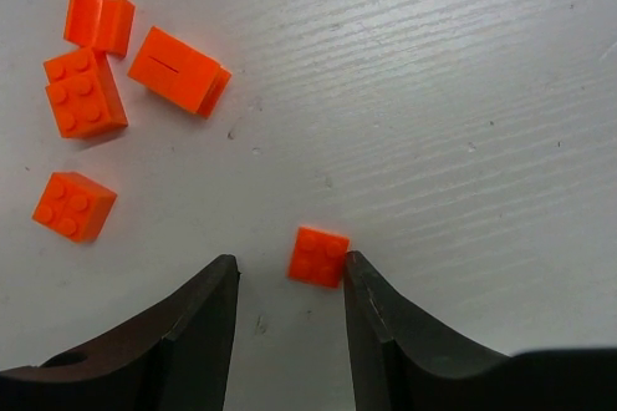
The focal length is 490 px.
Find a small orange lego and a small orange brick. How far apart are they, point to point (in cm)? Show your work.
Small orange lego: at (320, 252), depth ≈ 15.3 cm
Small orange brick: at (82, 90), depth ≈ 14.1 cm
Difference across the image ≈ 8.4 cm
Depth difference = 15.3 - 14.1 = 1.2 cm
Straight-line distance = √(difference across the image² + depth difference²) = √(8.4² + 1.2²) = 8.5 cm
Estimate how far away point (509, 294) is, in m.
0.152
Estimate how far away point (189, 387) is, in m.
0.089
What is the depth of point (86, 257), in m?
0.159
